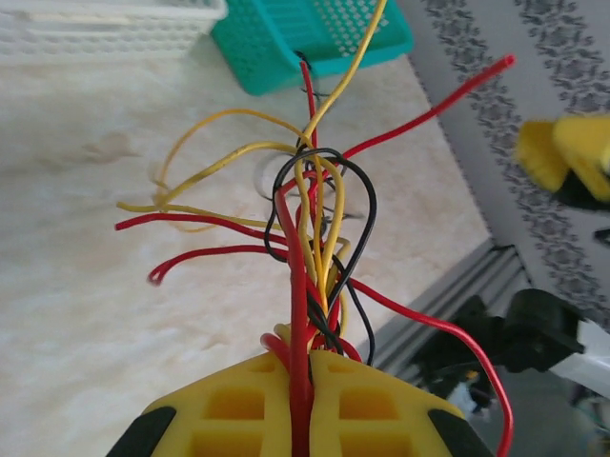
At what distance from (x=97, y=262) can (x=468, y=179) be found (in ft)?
2.331

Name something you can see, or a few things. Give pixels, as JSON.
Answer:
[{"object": "cables", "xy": [310, 238]}]

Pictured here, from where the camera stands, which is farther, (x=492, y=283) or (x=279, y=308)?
(x=492, y=283)

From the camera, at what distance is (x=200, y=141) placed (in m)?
0.380

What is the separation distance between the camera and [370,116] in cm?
57.4

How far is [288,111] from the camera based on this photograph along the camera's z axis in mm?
469

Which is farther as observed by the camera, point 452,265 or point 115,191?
point 452,265

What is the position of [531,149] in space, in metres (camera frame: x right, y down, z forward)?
(0.182, -0.064, 0.290)

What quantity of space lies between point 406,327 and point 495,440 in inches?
8.76

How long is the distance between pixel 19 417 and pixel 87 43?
279mm

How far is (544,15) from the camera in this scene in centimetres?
60.9

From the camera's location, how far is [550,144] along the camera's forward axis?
0.279m

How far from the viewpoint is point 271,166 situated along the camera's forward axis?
0.426 metres

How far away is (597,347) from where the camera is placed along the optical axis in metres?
0.407

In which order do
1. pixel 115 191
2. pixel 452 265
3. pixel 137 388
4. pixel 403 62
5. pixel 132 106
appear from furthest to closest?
pixel 403 62 > pixel 452 265 > pixel 132 106 > pixel 115 191 > pixel 137 388

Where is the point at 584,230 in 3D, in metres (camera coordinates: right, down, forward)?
(0.506, -0.001, 0.656)

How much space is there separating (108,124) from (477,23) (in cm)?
67.1

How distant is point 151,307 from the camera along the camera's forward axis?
1.001ft
